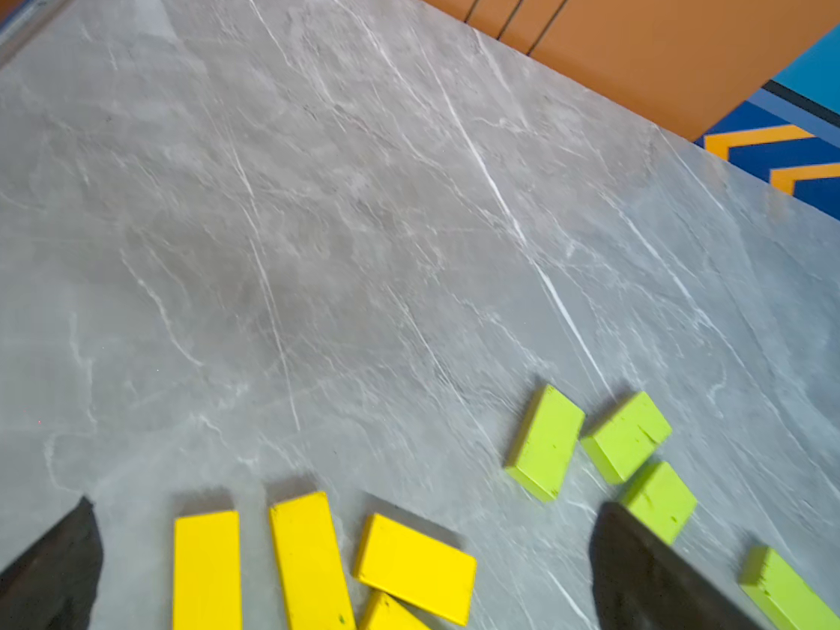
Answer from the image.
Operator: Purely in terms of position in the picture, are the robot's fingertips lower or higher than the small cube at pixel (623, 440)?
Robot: The robot's fingertips are lower in the picture.
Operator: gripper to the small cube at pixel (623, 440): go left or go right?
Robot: The answer is right.
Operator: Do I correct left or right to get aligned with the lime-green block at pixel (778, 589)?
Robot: Hmm, right.
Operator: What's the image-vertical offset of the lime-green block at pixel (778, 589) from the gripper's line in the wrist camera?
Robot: 230mm down.
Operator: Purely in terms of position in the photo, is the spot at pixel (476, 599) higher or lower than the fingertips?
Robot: The spot at pixel (476, 599) is lower in the photo.
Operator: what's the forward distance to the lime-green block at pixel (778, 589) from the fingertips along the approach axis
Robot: Still 125mm.
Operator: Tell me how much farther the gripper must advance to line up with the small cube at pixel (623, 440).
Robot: Estimated 175mm.
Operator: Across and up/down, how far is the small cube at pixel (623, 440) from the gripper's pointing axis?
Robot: Move the gripper 177mm right and 163mm down.
